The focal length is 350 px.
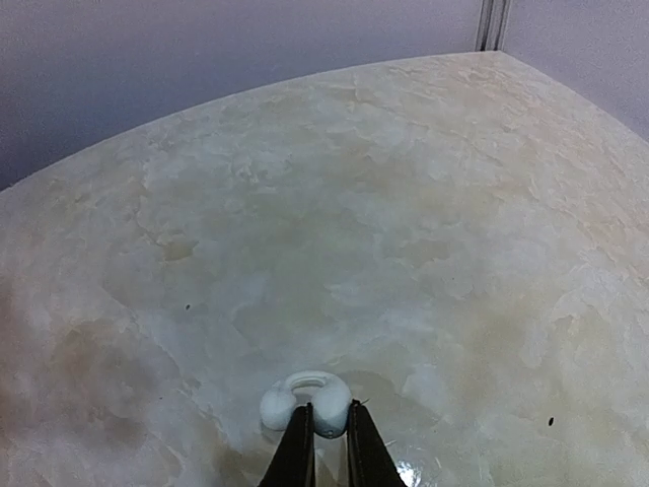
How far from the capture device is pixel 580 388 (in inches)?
4.66

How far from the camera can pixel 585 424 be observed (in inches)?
4.22

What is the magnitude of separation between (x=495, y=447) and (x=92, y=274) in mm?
220

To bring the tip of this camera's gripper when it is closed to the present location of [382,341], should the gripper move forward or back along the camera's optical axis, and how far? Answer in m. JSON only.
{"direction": "forward", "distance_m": 0.050}

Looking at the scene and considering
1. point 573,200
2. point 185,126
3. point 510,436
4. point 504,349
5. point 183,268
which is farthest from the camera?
point 185,126

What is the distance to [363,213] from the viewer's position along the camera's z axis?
193 millimetres

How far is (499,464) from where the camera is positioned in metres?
0.104

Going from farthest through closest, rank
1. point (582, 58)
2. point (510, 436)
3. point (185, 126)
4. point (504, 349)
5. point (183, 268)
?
1. point (582, 58)
2. point (185, 126)
3. point (183, 268)
4. point (504, 349)
5. point (510, 436)

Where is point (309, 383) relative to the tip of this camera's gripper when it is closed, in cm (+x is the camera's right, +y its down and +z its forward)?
(-0.6, -0.9, 0.9)

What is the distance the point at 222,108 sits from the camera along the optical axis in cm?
28.8

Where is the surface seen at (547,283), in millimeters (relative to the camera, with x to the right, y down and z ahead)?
(117, 22, 157)

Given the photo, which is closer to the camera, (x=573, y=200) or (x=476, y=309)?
(x=476, y=309)

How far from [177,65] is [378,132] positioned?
0.735 ft

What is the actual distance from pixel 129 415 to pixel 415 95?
12.53 inches

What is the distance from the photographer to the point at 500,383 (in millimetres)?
126

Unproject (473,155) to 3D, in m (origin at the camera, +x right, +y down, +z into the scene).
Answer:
(0.106, -0.062, 0.230)

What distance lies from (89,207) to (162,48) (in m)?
0.186

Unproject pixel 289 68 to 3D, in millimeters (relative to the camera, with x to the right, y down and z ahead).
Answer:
(-43, -201, 366)

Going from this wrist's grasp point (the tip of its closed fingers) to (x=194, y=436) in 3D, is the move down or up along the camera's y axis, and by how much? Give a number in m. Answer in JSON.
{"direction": "down", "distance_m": 0.025}

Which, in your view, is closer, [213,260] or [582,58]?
[213,260]

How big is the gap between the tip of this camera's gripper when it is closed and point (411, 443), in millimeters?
44

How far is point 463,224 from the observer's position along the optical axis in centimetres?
18.6

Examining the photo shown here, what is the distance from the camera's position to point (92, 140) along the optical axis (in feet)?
1.004

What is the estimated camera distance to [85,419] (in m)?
0.116

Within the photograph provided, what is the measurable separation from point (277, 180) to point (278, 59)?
217 millimetres

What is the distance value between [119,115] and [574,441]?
0.441 meters

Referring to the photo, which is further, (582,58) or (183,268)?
(582,58)
